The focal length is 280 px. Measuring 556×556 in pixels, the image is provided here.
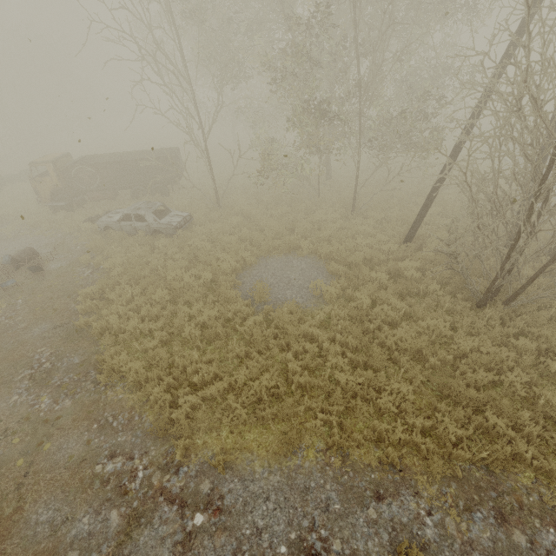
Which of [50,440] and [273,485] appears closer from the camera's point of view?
[273,485]

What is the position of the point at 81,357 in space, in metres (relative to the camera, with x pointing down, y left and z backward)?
(2.15, 5.33, -7.52)

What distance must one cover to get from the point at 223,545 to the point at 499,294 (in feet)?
30.4

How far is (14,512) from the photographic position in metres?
4.80

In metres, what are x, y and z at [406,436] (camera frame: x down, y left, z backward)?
(2.99, -2.41, -5.24)

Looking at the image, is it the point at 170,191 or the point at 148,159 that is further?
the point at 170,191

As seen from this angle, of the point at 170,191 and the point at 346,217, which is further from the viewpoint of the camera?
the point at 170,191

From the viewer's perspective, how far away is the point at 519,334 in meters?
7.37

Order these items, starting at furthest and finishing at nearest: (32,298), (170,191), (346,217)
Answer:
1. (170,191)
2. (346,217)
3. (32,298)

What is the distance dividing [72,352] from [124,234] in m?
6.46

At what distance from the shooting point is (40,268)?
10.8m

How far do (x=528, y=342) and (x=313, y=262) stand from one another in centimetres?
654

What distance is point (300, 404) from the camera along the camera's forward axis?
19.7 ft

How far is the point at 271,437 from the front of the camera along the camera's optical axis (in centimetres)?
557

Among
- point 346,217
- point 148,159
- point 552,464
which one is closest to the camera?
point 552,464

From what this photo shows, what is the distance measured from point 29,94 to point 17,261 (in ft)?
100

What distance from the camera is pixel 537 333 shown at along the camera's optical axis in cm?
672

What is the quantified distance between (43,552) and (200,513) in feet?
7.97

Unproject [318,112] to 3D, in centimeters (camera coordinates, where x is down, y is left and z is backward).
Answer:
(-625, -153, -1050)

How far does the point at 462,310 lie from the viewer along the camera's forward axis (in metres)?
7.97

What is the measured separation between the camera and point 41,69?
31.2m

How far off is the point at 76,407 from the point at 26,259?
7.62 metres

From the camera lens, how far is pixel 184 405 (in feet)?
19.2
